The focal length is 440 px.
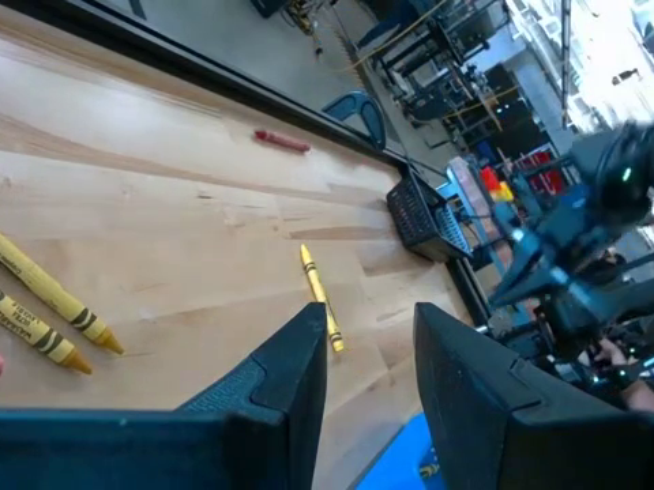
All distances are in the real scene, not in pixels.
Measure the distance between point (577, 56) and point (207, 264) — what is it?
4.825 m

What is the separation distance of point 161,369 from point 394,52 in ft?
18.257

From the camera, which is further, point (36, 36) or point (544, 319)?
point (544, 319)

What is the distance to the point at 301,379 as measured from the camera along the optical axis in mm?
66

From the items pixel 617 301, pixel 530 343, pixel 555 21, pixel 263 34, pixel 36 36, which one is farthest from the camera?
pixel 555 21

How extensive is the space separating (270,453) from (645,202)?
21.23 inches

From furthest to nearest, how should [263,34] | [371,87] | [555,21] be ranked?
[371,87]
[555,21]
[263,34]

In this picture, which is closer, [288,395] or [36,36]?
[288,395]

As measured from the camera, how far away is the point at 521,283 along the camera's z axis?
505 millimetres

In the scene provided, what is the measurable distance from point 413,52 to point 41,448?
5585mm

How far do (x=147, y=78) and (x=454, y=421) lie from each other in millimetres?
316

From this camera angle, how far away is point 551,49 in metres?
4.195

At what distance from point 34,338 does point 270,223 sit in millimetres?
207

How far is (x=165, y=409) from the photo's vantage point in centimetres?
20.8

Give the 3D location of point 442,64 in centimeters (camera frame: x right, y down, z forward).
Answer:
(125.4, -196.4, 478.0)

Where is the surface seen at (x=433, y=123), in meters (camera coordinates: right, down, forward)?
(1.192, -1.358, 4.904)

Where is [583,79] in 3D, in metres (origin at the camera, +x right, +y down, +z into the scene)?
(2.399, -1.546, 4.056)

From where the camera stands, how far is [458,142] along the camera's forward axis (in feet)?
15.689

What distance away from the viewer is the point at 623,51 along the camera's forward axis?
387.2cm

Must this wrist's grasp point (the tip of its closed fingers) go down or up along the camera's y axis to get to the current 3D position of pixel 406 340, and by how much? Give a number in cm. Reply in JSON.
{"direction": "down", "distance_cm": 8.3}

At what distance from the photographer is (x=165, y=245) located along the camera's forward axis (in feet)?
0.838

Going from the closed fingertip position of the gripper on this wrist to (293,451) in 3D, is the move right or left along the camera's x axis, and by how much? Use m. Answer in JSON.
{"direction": "left", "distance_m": 0.017}

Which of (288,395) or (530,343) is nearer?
(288,395)

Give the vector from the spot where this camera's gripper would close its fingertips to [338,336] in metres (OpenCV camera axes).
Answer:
(-0.003, 0.054, 0.248)

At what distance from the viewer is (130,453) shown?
0.035 metres

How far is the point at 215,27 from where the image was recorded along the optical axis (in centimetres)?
270.4

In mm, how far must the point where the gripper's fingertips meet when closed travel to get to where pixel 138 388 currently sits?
142
